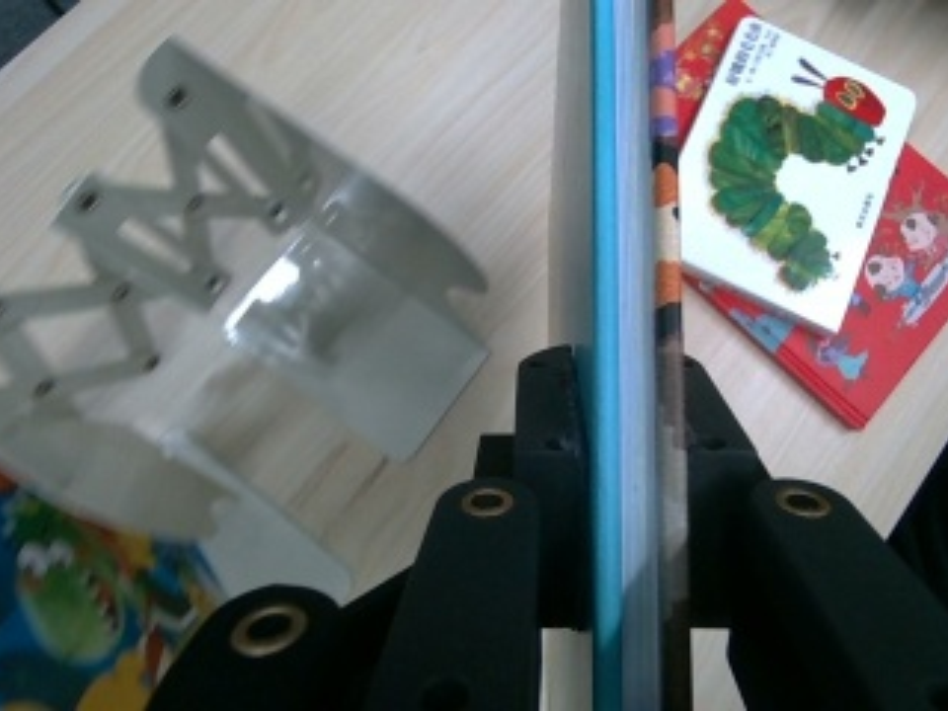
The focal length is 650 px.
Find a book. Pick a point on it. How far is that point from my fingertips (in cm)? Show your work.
Where the fingertips would meet: pixel (602, 398), depth ≈ 11.4 cm
Book: pixel (798, 131), depth ≈ 40.1 cm
Ahead = object depth - fingertip depth = 40.1 - 11.4 = 28.7 cm
Right of the fingertips ≈ 14.7 cm
Down from the fingertips ≈ -14.8 cm
Distance = √(ahead² + right² + down²) = √(28.7² + 14.7² + (-14.8)²) = 35.5 cm
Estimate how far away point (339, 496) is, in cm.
36.3
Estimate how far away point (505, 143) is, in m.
0.410
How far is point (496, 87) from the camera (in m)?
0.417
